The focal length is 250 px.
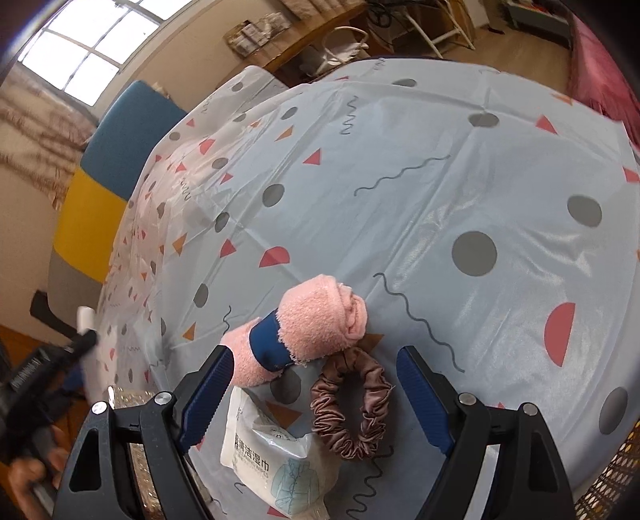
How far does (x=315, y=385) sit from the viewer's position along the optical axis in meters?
0.149

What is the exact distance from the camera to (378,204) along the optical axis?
18.6 centimetres

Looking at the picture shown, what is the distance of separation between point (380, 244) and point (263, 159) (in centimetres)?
22.5

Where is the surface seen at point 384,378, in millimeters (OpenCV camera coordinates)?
(42, 59, 135)

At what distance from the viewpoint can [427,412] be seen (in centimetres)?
7.6

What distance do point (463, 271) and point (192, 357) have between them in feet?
0.975

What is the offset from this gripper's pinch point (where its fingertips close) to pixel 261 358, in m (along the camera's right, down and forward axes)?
(-0.038, 0.019, 0.034)

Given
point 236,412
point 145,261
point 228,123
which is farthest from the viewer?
point 145,261

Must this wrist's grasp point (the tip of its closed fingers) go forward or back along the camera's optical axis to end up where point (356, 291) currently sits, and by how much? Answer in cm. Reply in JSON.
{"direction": "forward", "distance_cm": 4.6}

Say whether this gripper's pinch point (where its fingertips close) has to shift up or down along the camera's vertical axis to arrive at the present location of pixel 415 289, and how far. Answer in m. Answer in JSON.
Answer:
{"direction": "up", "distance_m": 0.030}

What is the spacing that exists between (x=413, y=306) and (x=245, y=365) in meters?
0.125

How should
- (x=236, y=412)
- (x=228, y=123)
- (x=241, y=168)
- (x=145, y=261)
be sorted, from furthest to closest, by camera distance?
(x=145, y=261), (x=228, y=123), (x=241, y=168), (x=236, y=412)

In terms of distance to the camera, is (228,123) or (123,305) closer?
(228,123)

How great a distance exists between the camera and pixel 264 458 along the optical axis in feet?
0.442

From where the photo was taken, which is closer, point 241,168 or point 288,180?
point 288,180

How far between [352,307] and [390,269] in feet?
0.130

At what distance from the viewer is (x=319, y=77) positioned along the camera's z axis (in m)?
0.585

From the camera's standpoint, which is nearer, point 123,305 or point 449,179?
point 449,179

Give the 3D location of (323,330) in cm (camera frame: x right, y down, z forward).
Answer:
(0.5, 3.0, 14.3)

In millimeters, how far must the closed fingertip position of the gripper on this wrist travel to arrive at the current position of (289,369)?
71

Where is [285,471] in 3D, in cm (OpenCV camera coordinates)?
(-1.8, 12.2, 12.1)

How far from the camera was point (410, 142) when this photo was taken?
0.605ft

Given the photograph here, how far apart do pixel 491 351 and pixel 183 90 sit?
128.4 centimetres

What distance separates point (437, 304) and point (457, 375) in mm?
47

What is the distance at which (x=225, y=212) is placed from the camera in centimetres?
31.0

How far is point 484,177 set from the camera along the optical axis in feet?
0.456

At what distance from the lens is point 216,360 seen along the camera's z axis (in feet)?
0.319
